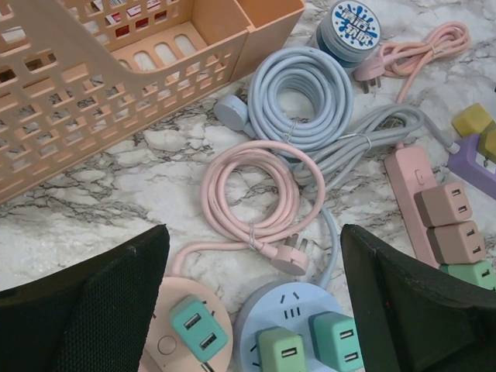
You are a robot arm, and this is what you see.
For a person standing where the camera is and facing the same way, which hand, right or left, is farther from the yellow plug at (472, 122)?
left

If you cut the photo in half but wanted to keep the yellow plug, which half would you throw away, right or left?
left

